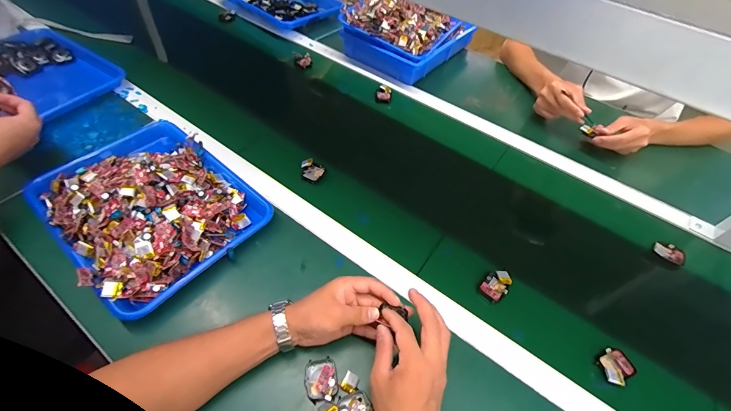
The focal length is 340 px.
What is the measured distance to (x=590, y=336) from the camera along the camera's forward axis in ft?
1.598

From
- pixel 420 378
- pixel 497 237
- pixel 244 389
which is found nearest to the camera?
pixel 420 378

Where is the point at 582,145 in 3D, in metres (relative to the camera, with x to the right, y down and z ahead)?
(0.493, -0.136, 0.773)

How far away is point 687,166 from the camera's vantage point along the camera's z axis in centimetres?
80.7

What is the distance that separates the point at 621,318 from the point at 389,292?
2.159 feet

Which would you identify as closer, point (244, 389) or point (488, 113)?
point (244, 389)

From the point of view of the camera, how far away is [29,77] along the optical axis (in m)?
0.735

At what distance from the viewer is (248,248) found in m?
0.519

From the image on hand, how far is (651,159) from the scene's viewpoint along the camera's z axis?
2.812 feet

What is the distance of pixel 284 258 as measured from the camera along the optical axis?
0.512 meters

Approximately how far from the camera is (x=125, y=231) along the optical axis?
469mm

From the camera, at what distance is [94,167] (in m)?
0.554

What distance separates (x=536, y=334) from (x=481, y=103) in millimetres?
554

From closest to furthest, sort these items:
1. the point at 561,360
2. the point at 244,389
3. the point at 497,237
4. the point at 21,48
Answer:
the point at 244,389
the point at 561,360
the point at 21,48
the point at 497,237

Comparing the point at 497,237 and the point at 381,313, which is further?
the point at 497,237

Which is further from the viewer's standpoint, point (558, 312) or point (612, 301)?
point (612, 301)

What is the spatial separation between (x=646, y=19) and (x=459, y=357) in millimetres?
393

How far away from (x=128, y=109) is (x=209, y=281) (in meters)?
0.455

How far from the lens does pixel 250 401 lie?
1.307ft

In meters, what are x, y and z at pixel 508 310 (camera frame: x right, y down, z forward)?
(0.207, 0.152, 0.496)

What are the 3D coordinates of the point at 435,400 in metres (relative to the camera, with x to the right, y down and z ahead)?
(0.072, 0.201, 0.352)

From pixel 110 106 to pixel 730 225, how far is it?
1168 mm

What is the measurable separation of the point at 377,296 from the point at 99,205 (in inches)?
16.56
